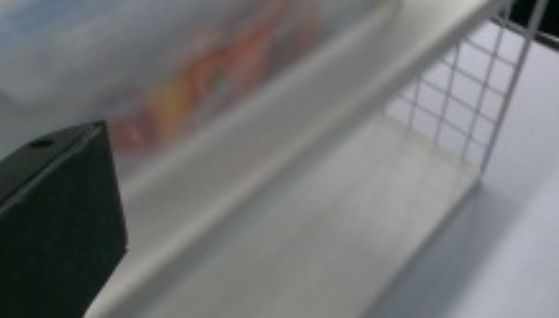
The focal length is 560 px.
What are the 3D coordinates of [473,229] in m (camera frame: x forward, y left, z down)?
(0.394, -0.142, 0.052)

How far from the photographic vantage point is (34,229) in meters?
0.075

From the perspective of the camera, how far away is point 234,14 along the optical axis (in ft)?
0.527

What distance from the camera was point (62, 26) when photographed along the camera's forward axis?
0.123 meters

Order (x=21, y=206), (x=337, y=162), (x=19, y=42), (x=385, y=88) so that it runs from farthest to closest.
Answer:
1. (x=337, y=162)
2. (x=385, y=88)
3. (x=19, y=42)
4. (x=21, y=206)

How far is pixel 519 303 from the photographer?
35.4 centimetres

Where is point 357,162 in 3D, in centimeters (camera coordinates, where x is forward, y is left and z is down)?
(42.0, -6.0, 0.3)

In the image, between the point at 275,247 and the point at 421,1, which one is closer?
the point at 421,1

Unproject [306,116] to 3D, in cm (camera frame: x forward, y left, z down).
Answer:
(18.8, -1.0, -1.4)

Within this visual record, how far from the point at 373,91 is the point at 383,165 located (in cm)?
22.5

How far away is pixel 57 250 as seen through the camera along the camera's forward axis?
80 millimetres

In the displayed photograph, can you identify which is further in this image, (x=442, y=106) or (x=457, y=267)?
(x=442, y=106)

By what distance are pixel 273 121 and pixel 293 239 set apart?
0.201 meters

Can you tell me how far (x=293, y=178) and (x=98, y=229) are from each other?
0.103 m

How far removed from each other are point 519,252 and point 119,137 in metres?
0.318

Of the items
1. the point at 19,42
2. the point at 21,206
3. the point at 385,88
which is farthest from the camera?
the point at 385,88

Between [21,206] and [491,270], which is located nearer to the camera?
[21,206]

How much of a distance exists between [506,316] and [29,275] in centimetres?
34.0

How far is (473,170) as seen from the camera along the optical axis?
0.411 metres

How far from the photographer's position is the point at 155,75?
0.499 feet

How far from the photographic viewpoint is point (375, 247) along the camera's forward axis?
1.214 feet

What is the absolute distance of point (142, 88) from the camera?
0.151m

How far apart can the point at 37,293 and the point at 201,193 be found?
9.2 cm
